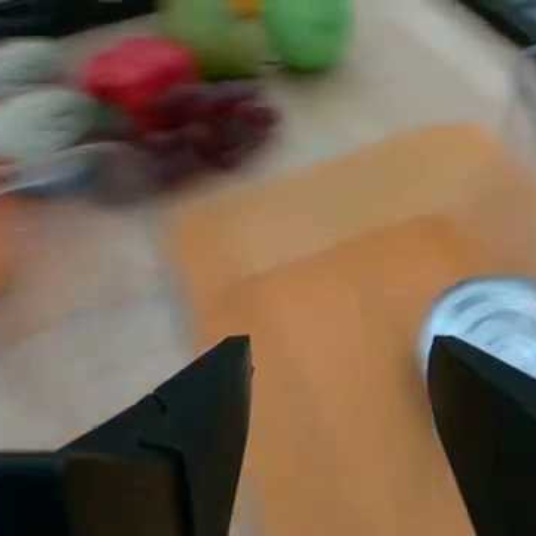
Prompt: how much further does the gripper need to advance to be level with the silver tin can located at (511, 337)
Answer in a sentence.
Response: In the pointing direction, the distance still to close between the jaws and the silver tin can located at (511, 337) is 10.6 cm.

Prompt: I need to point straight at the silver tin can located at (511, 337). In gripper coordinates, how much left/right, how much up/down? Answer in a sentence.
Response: The in-plane displacement from the gripper axis to the silver tin can located at (511, 337) amounts to 9.3 cm right and 5.4 cm down.

